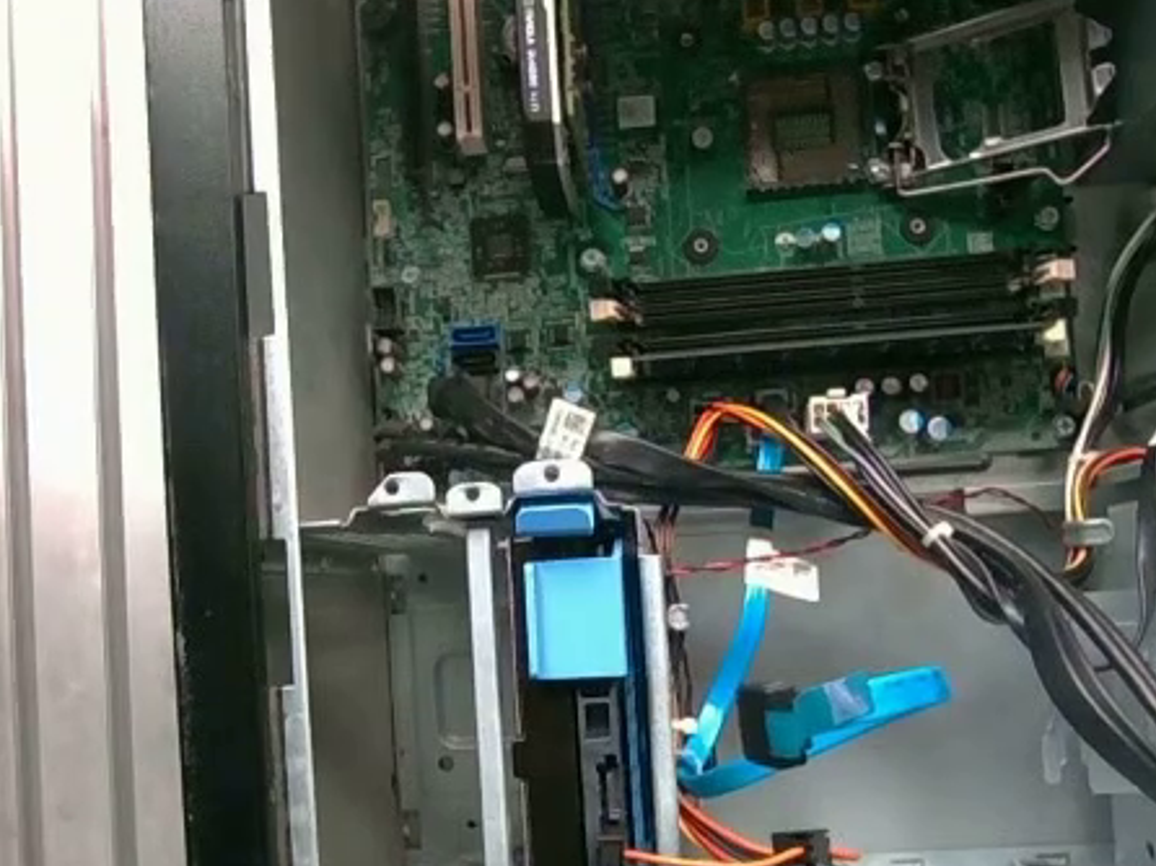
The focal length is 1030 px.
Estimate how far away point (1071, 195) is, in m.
0.361
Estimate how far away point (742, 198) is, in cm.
36.6
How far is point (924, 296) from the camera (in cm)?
35.0
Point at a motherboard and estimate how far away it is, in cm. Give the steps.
Position in the image: (688, 169)
Endpoints: (369, 199), (1066, 199)
Size in pixels = 1066 - 369 = 697 px
Actual size ≈ 24.7 cm
Depth = focal length · actual size / size in pixels = 1030 · 24.7 / 697 = 36.5 cm
